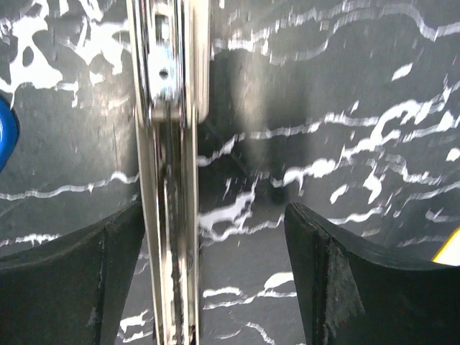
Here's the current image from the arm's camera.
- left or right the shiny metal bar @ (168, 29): left
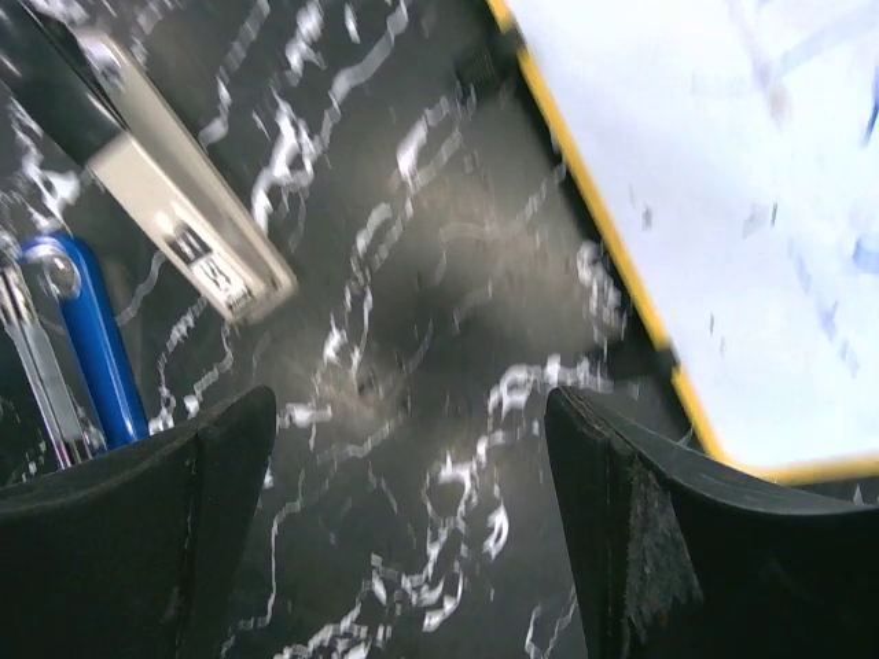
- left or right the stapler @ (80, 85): left
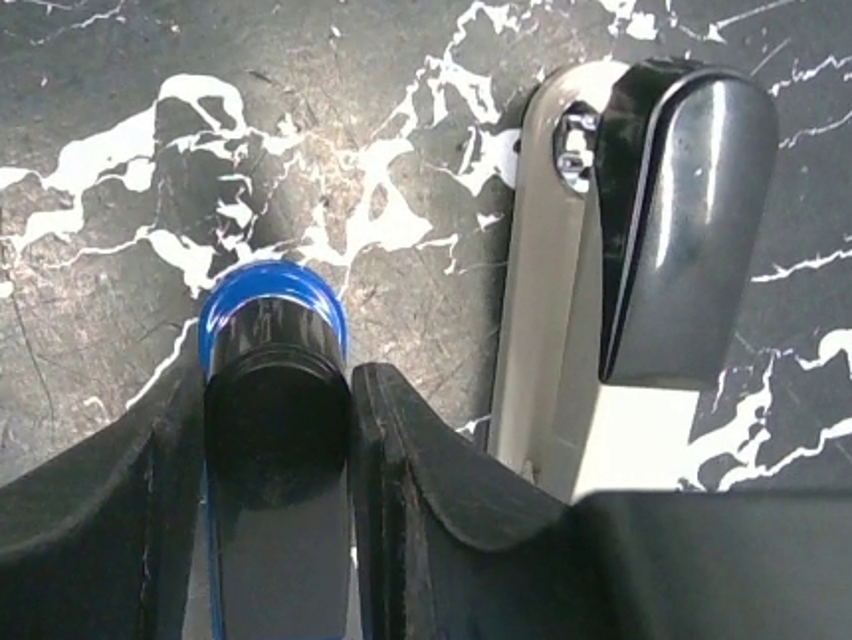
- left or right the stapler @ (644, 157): right
